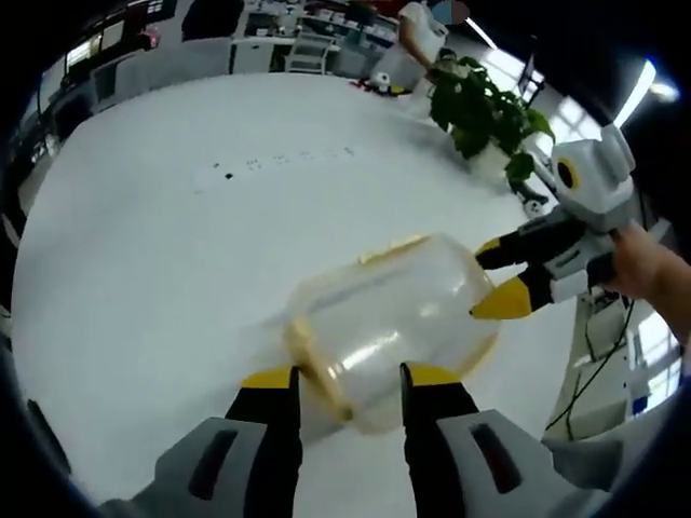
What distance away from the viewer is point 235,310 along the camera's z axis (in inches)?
7.15

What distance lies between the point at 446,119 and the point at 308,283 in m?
0.54

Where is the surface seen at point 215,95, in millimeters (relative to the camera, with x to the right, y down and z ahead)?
(-348, -423, 393)

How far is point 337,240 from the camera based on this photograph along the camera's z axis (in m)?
0.26

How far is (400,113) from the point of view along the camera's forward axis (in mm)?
616

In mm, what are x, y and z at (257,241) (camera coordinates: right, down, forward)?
(-98, -21, 225)

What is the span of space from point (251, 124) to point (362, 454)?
0.51m

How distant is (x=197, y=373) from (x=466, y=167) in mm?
698

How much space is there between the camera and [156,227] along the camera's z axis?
0.19 meters

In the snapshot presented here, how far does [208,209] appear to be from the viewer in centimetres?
22.4

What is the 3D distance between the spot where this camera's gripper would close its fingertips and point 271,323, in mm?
92

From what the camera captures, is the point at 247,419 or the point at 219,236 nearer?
the point at 247,419

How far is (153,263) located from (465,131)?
63.8 centimetres

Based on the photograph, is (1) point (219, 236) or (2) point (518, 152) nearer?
(1) point (219, 236)

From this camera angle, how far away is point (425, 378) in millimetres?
88

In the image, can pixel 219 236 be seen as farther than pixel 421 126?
No

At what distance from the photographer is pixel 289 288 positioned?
210mm

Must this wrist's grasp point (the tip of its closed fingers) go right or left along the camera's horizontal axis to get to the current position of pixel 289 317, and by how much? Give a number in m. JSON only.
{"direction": "left", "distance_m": 0.051}

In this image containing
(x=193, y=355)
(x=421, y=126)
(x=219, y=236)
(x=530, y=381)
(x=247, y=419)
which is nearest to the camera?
(x=247, y=419)

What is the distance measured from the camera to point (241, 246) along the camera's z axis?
21.6cm

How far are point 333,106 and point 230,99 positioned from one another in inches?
10.28

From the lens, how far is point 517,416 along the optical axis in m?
0.20

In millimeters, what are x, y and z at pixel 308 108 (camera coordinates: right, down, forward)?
(-100, -354, 441)

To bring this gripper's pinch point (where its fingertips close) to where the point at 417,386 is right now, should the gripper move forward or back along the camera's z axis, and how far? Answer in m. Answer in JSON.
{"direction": "back", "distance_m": 0.043}

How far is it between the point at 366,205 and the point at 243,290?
0.19m

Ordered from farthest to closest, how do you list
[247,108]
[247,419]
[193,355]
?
[247,108], [193,355], [247,419]

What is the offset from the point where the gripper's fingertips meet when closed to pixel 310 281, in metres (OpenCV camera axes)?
(-0.037, -0.031, 0.095)
